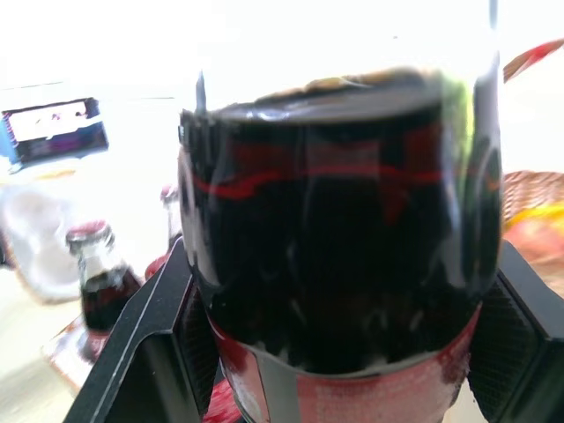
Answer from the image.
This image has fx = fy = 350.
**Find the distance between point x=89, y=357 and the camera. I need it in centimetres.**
25.0 centimetres

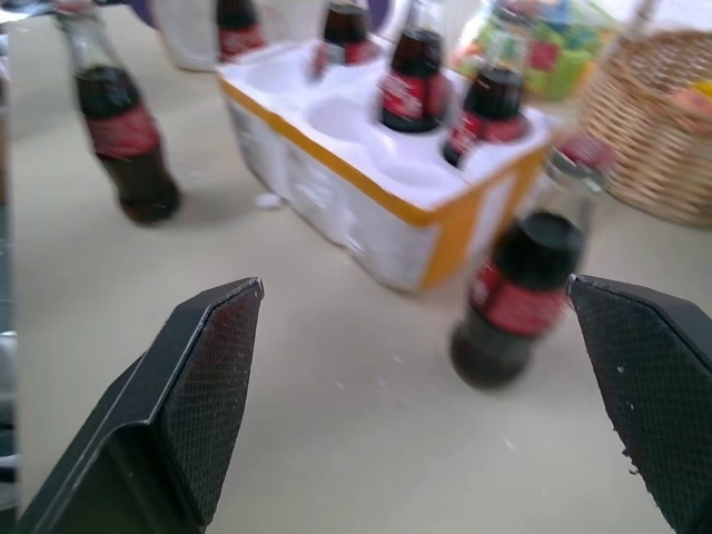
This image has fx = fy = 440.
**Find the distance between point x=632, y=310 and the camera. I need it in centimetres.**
7.8 centimetres

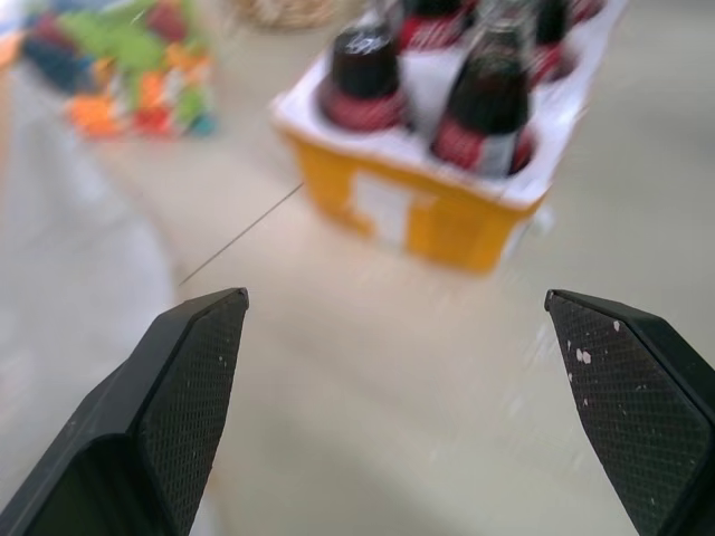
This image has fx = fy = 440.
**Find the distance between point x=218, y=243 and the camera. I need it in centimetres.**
35.2 centimetres

